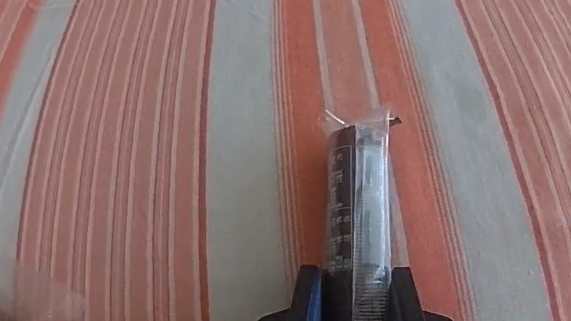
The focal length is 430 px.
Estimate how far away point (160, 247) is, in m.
0.13
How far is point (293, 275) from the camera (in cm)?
12.9
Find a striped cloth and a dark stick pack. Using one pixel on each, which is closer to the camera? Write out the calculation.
Striped cloth: at (564, 56), depth ≈ 16.7 cm
Dark stick pack: at (356, 258), depth ≈ 11.5 cm
Compare the depths: 11.5 < 16.7
Closer: dark stick pack
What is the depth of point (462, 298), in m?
0.13
